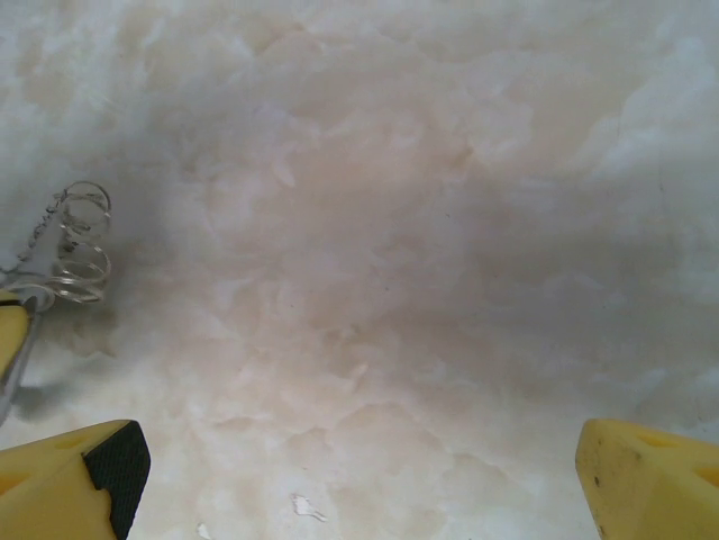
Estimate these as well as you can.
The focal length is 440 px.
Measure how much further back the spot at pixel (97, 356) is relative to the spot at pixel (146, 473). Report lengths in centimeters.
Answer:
Approximately 15.1 cm.
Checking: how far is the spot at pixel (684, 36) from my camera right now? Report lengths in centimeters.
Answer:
15.8 cm.
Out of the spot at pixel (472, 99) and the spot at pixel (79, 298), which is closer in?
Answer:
The closer one is the spot at pixel (472, 99).
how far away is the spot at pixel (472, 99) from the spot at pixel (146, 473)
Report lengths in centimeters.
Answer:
About 17.6 cm apart.
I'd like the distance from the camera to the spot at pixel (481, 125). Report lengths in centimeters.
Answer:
Around 18.2 cm.
